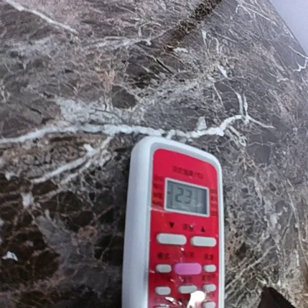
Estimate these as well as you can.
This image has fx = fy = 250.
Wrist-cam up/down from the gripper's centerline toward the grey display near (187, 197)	Up
